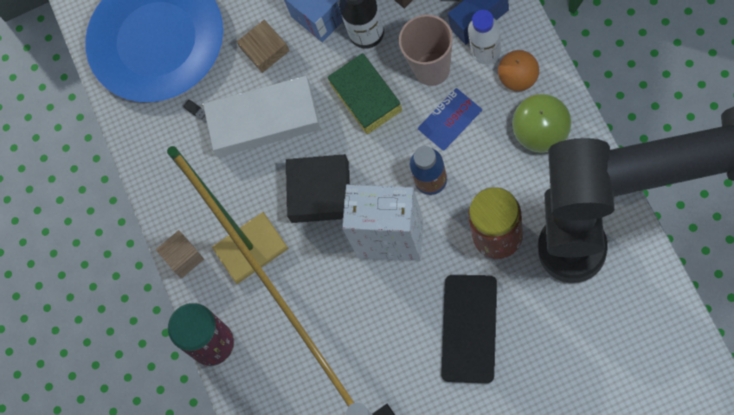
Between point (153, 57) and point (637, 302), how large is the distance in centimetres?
81.5

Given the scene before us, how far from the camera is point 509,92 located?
6.538 ft

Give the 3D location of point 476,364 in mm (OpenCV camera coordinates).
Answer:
(151, 217, 1874)

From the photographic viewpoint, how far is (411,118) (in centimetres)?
200.1

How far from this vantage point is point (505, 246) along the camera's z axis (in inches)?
73.29

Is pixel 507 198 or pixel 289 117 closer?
pixel 507 198

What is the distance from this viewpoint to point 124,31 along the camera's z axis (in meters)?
2.10

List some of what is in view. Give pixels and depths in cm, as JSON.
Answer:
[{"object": "box", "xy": [261, 116], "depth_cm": 199.7}, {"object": "plate", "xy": [152, 46], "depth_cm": 208.6}]

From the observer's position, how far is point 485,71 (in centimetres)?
200.8

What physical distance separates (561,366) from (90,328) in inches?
54.94

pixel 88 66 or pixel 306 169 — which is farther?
pixel 88 66

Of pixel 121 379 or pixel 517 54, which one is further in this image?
pixel 121 379

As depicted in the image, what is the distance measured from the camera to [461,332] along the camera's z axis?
1.89 metres

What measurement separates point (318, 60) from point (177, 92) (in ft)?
0.72

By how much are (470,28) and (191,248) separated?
0.51 meters

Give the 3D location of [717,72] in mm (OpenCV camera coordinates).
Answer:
(761, -294, 2941)

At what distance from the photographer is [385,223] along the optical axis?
179.8 cm

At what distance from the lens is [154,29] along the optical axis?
2094 millimetres
